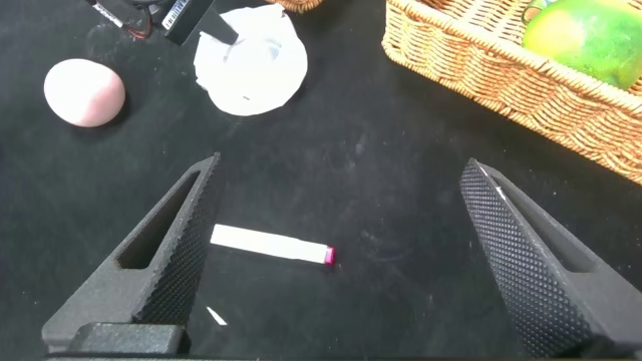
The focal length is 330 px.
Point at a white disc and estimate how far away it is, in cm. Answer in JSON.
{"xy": [251, 63], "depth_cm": 30.0}
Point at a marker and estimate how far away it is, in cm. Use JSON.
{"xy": [269, 244], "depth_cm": 25.9}
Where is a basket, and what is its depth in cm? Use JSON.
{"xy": [482, 80], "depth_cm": 24.7}
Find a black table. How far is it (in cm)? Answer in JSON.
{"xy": [401, 181], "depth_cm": 26.3}
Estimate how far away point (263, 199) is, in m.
0.28
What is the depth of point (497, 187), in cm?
10.1
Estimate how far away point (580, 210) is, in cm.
23.1
